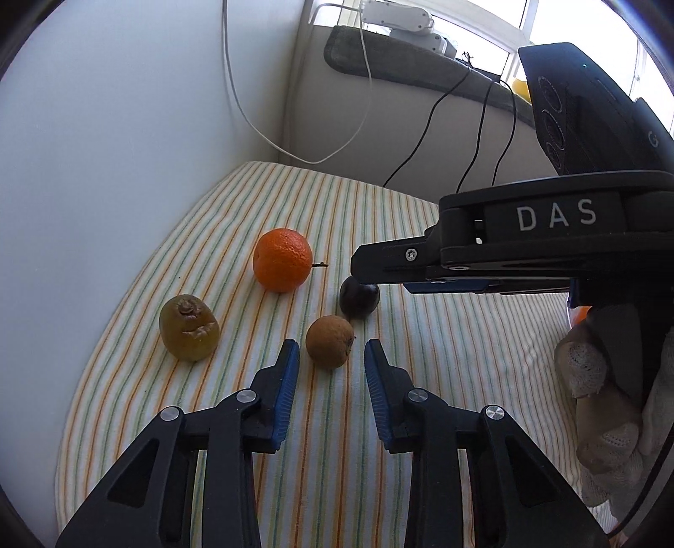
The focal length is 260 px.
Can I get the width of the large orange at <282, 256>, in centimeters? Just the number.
3.4
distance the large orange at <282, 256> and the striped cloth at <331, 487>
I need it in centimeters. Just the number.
12.2
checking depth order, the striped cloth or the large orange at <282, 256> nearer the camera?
striped cloth
